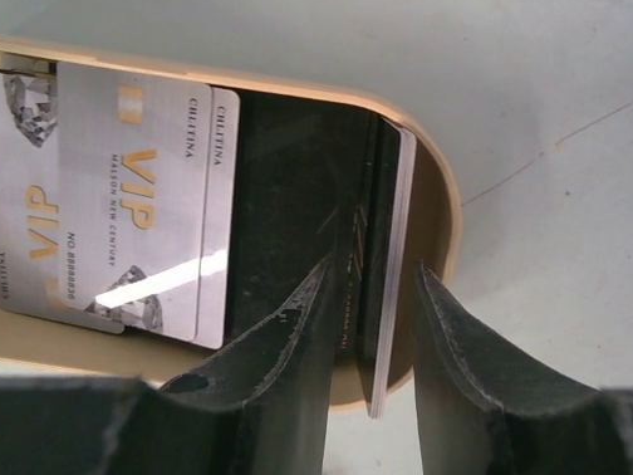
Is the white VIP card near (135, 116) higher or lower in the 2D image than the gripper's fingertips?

Higher

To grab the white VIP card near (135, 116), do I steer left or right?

Left

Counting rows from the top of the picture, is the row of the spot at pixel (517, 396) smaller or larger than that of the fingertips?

Larger

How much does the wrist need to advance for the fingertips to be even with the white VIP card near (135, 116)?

4.5 cm

